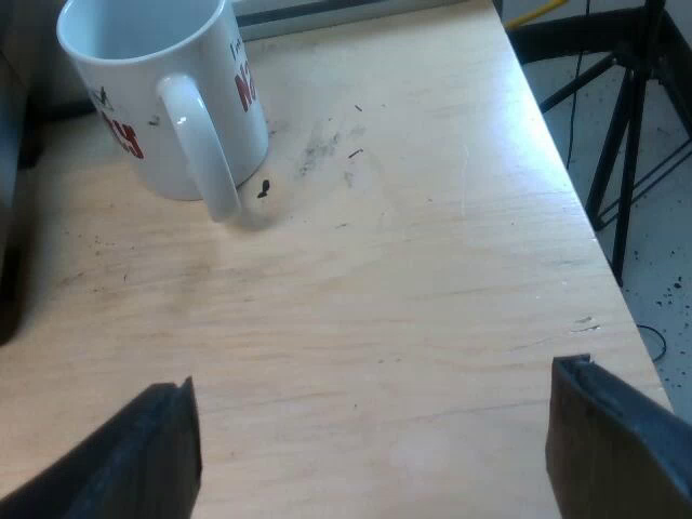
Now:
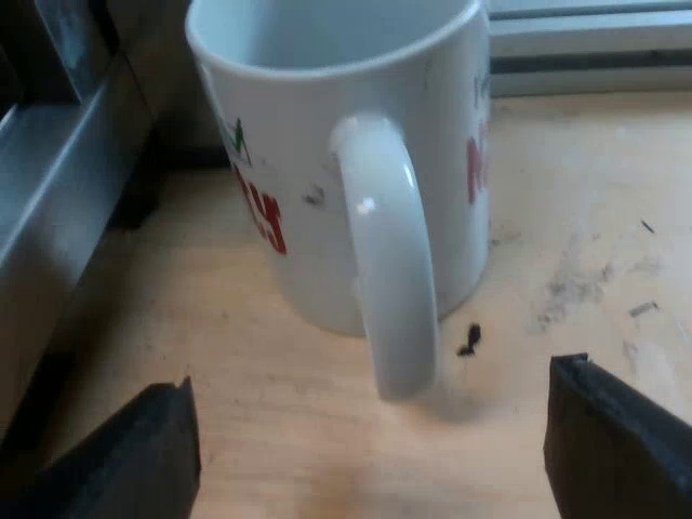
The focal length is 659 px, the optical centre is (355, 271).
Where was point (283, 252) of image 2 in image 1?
[141, 157]
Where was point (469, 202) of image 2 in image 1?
[245, 111]
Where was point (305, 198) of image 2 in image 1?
[148, 123]
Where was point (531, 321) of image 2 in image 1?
[296, 173]
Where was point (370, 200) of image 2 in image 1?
[184, 118]
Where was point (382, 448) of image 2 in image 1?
[223, 253]
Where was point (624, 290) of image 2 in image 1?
[345, 146]
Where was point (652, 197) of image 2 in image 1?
[359, 89]
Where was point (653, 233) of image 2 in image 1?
[361, 111]
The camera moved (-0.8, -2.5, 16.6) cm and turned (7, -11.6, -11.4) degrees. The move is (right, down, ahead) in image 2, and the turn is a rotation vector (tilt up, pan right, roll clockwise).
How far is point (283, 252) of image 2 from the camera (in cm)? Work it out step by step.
Match in image 1: (141, 157)
Lens distortion: small
Without the rotation = (141, 157) rotated by (-7, 11.6, 11.4) degrees = (300, 216)
Shift in y = 216 - 252 = -36 px
Pixels from centre = 216 - 271 = -55 px
Depth = (focal length * move down - pixels from centre * move ahead) / shift = (659 * (-2.5) - (-55) * 16.6) / (-36) = (-1647.5 - (-913)) / (-36) = -734.5 / (-36) = 20.4 cm
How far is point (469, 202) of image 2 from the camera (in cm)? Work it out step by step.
Match in image 1: (245, 111)
Lens distortion: small
Without the rotation = (245, 111) rotated by (-7, 11.6, 11.4) degrees = (404, 190)
Shift in x = 404 - 469 = -65 px
Pixels from centre = 404 - 355 = 49 px
Depth = (focal length * move right - pixels from centre * move ahead) / shift = (659 * (-0.8) - 49 * 16.6) / (-65) = (-527.2 - 813.4) / (-65) = -1340.6 / (-65) = 20.6 cm
